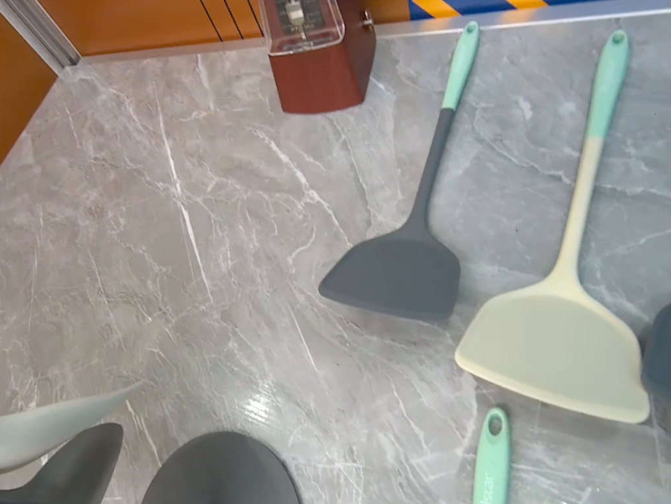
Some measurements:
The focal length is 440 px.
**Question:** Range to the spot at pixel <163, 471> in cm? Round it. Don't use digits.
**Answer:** Thirty-three centimetres

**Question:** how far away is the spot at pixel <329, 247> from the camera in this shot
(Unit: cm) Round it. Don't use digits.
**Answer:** Forty centimetres

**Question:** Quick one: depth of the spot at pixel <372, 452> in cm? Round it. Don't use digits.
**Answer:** Thirty-one centimetres

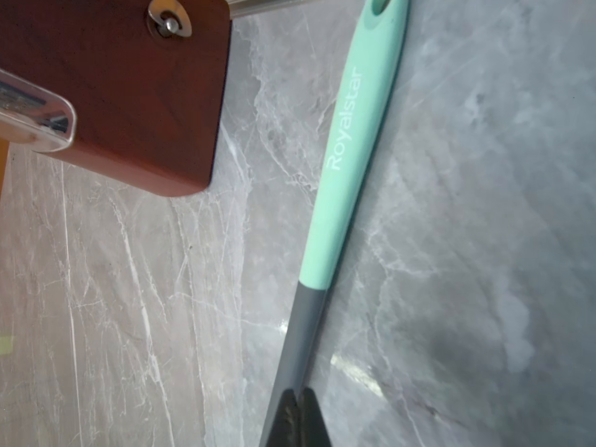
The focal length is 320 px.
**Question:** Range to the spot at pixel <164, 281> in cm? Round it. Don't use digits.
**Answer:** Twenty centimetres

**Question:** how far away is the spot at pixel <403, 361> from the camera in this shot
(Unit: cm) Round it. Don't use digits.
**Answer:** Eleven centimetres

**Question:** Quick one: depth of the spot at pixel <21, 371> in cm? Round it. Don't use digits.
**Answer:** Thirty-eight centimetres

